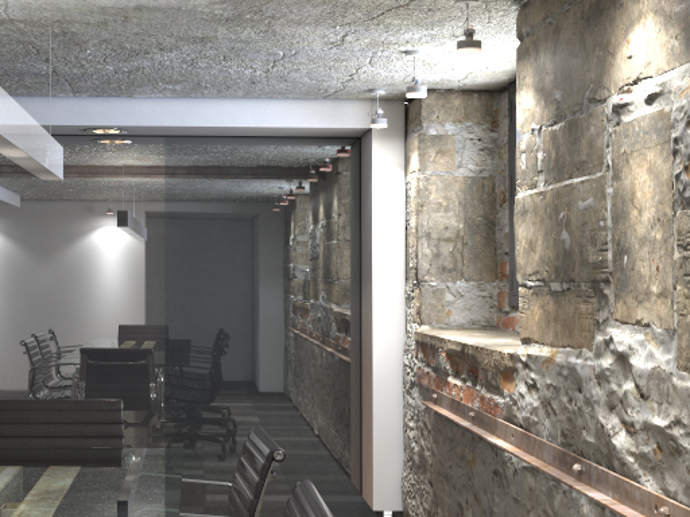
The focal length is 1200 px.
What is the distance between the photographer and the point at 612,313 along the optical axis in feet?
9.74

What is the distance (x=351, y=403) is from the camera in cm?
609

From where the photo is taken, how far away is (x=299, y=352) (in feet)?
19.9

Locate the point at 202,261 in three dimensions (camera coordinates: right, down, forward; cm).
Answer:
(-72, 2, 601)

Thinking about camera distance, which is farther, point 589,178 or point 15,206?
point 15,206

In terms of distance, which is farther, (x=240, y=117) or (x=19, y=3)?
(x=240, y=117)

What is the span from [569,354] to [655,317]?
60 cm

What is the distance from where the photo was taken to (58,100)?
18.2 ft

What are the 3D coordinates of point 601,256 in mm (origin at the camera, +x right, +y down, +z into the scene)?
(622, -5, 3012)

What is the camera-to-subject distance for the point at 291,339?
606 cm

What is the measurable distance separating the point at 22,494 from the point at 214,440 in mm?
2892

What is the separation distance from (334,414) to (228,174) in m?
1.33

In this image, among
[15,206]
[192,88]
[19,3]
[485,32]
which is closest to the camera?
[19,3]

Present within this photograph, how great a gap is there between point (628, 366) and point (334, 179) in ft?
11.1

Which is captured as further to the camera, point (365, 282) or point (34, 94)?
point (365, 282)

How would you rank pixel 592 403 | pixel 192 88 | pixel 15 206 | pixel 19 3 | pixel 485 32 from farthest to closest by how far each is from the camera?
pixel 15 206 > pixel 192 88 > pixel 485 32 > pixel 19 3 > pixel 592 403

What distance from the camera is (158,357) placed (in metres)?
6.00

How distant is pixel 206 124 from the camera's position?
18.5 ft

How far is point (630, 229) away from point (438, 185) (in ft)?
8.58

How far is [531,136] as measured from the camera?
3.65 m

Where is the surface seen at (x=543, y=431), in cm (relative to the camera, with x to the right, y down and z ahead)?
(56, 49, 350)

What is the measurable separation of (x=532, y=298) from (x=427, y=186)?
6.08 ft

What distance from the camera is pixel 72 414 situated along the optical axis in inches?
171
